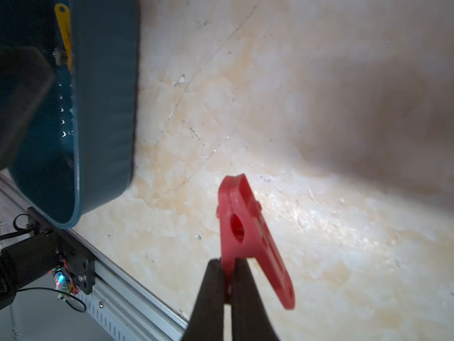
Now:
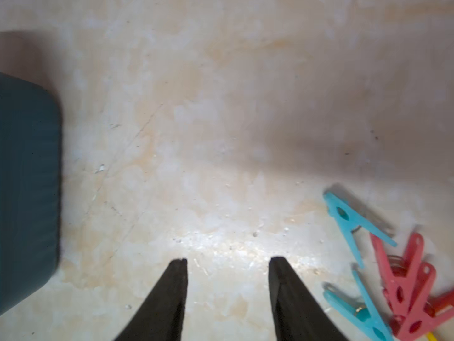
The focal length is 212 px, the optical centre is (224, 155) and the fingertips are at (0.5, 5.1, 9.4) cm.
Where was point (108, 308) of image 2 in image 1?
[177, 232]
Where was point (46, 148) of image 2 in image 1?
[125, 48]
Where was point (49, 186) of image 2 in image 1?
[126, 94]
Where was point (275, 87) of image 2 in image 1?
out of view
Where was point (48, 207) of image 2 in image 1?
[125, 118]
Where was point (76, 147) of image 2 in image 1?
[155, 52]
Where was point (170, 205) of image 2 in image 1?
[262, 134]
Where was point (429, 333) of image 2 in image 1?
out of view
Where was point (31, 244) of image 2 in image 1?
[108, 151]
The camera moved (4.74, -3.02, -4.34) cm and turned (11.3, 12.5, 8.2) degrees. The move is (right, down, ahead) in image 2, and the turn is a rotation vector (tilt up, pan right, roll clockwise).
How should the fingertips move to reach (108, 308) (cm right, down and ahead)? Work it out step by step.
Same point in image 1: (177, 232)
Lens distortion: small
Without the rotation = (177, 232) rotated by (-11.3, -12.5, -8.2) degrees = (134, 303)
Parallax in x = 134 − 108 = 26 px
Pixels from centre = 134 − 224 = -90 px
Depth = (focal length × move right − pixels from centre × move ahead) ÷ parallax = (212 × 4.74 − (-90) × (-4.34)) ÷ 26 = (1004.88 − 390.6) ÷ 26 = 614.28 ÷ 26 = 23.6 cm
Right of the camera ≈ -13.0 cm
Down from the camera ≈ 15.9 cm
From the fingertips = (right, down, depth) − fingertips = (-13.0, 15.9, 23.6) − (0.5, 5.1, 9.4) = (-13.5, 10.8, 14.2) cm
Is that point where the fingertips would close? no
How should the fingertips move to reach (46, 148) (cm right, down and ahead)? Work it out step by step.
Same point in image 1: (125, 48)
Lens distortion: small, but non-square pixels can throw off triangulation
Depth by eye ≈ 21.8 cm
Right of the camera ≈ -18.4 cm
Down from the camera ≈ -0.6 cm
From the fingertips = (right, down, depth) − fingertips = (-18.4, -0.6, 21.8) − (0.5, 5.1, 9.4) = (-18.9, -5.7, 12.4) cm
Is that point where the fingertips would close? no
